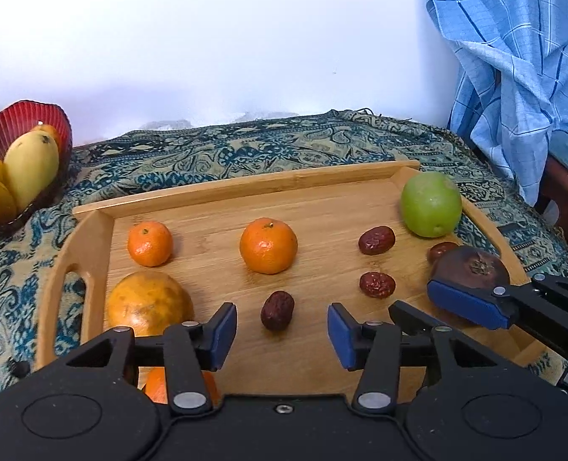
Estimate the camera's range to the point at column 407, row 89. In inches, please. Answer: 23.8 inches
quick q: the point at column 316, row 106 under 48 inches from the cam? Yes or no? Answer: yes
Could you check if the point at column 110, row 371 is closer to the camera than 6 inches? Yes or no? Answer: yes
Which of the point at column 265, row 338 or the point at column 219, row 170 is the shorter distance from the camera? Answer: the point at column 265, row 338
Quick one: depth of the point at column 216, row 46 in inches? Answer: 18.4 inches
